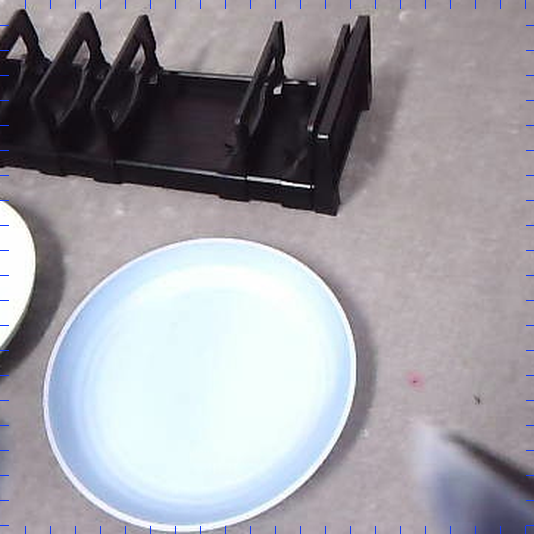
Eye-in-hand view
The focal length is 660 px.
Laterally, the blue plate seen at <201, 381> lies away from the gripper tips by 1.5 cm to the left.
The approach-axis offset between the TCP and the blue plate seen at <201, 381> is 27.9 cm.
